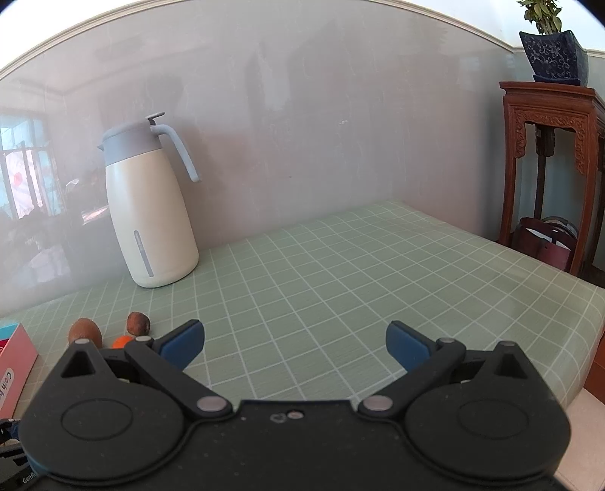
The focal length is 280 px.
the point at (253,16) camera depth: 16 in
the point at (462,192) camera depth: 29 in
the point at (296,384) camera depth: 9 in
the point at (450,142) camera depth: 26 in
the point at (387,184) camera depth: 25 in
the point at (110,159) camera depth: 13 in
